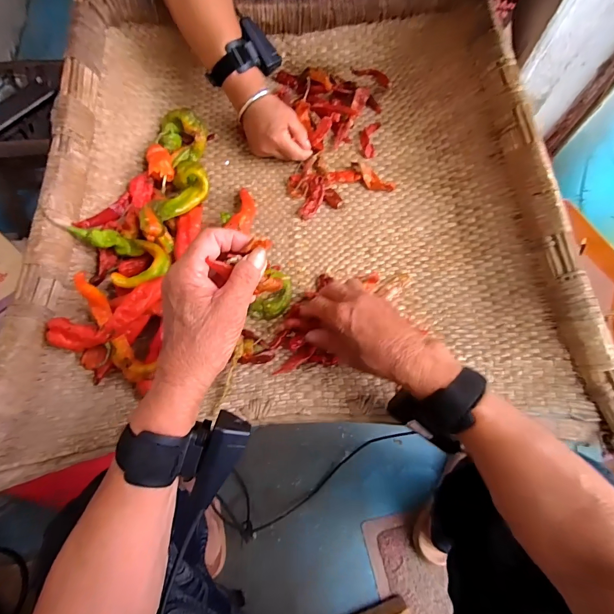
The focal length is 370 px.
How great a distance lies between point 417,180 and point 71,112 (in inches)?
18.56

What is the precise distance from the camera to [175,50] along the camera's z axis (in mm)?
572

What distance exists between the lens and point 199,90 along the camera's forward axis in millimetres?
595

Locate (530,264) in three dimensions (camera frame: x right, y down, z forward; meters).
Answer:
(0.273, -0.053, 0.466)

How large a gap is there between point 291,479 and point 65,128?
69.4cm

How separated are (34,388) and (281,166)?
1.375 ft

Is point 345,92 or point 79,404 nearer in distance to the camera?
point 79,404

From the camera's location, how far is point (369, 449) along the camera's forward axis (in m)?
0.765

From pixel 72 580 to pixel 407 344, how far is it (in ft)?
0.980

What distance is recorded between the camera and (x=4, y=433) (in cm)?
33.6

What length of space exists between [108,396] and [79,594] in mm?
203

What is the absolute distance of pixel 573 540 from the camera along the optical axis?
27.1cm

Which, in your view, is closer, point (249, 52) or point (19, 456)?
point (19, 456)

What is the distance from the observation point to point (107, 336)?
0.365 m

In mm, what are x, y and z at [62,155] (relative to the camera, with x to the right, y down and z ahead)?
(-288, -179, 417)

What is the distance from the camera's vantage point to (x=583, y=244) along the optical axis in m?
0.633

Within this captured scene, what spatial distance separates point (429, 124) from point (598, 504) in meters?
0.511

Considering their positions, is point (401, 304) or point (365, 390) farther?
point (401, 304)

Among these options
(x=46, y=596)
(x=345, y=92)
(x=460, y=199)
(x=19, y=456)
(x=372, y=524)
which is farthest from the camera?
(x=372, y=524)

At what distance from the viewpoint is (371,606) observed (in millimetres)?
661

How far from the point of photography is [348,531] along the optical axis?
71.0 cm

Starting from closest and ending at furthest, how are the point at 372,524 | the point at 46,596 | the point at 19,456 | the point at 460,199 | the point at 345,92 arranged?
the point at 46,596
the point at 19,456
the point at 460,199
the point at 345,92
the point at 372,524

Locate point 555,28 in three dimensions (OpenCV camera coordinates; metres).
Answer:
(0.440, -0.495, 0.663)
